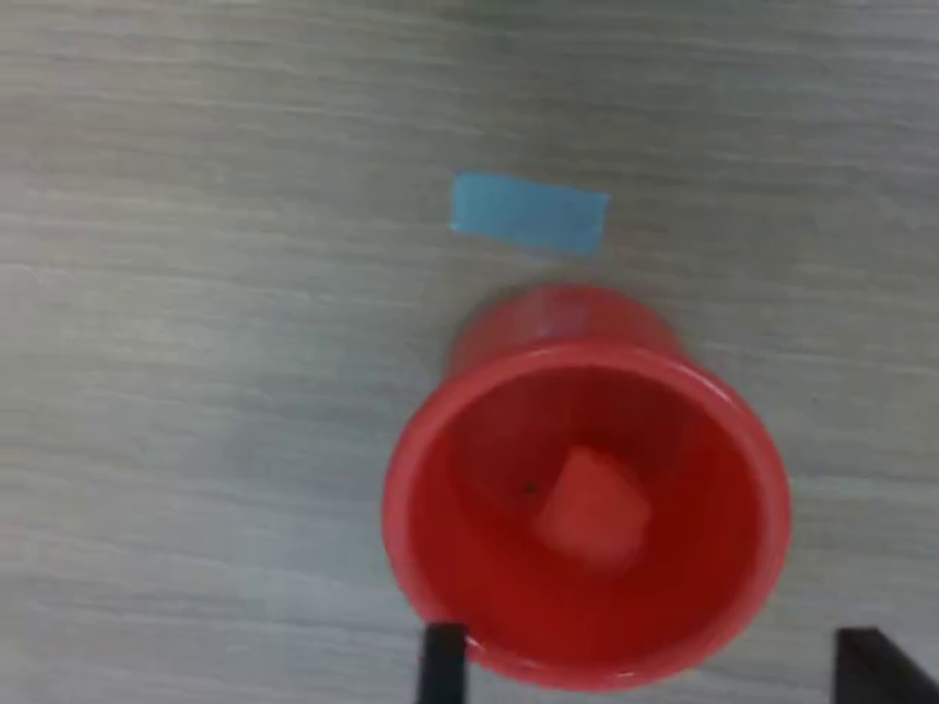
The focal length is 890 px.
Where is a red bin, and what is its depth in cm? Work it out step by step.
Position in the image: (587, 622)
Endpoints: (446, 375), (722, 645)
Size in the image = sqrt((722 - 446)^2 + (645 - 375)^2) = 386 px
Real size ≈ 9.4 cm
Distance = focal length * real size / size in the image = 890 * 9.4 / 386 = 21.7 cm
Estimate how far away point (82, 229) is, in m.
0.267
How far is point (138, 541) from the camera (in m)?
0.307
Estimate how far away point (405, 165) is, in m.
0.255
